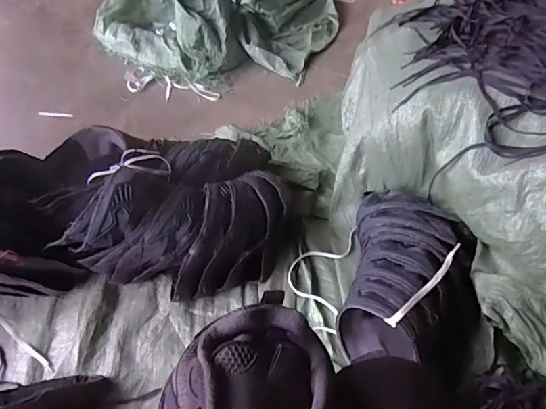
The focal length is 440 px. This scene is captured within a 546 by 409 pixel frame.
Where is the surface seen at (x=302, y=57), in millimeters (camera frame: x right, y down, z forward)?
(94, -459, 1406)

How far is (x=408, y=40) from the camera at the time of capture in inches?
34.03

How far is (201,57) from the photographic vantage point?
1361mm

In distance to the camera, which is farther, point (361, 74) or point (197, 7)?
point (197, 7)

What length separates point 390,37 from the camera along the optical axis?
35.09 inches

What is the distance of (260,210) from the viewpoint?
2.677 ft

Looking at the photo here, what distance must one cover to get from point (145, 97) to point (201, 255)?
752 millimetres

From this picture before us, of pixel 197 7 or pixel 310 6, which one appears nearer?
pixel 197 7

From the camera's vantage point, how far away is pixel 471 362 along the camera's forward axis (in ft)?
2.297

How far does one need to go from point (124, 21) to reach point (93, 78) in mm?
222

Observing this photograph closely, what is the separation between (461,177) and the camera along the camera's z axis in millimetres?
728

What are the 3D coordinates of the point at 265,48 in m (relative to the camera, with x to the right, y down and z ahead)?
(-0.023, -0.499, 1.445)

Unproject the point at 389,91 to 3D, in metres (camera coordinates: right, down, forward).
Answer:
(0.220, -0.212, 0.843)

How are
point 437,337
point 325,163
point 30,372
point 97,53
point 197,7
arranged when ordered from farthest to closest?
point 97,53 > point 197,7 > point 325,163 > point 30,372 > point 437,337

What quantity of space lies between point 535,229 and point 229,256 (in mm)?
494

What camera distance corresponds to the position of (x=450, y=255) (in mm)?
725

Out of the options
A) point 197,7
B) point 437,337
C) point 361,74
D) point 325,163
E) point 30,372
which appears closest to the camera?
point 437,337

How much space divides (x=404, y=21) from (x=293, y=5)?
743mm

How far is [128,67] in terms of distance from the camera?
1.451m

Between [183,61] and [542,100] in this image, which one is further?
[183,61]

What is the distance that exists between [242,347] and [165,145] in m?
0.727

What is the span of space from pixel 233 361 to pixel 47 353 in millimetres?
662

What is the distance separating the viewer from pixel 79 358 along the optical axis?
2.570 feet
